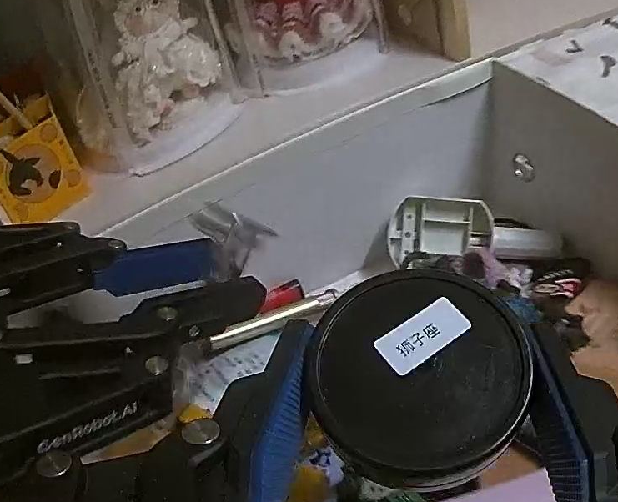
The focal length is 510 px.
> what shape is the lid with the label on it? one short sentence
The lid is round.
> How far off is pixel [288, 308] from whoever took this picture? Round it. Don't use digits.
thirty centimetres
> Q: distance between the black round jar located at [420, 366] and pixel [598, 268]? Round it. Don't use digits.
twenty-three centimetres
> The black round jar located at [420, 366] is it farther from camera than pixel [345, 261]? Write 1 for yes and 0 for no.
0
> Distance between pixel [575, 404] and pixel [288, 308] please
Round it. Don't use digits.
twenty-three centimetres
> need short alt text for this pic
Robot gripper holding a labeled black container over a cluttered drawer
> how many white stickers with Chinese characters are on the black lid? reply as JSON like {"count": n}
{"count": 1}
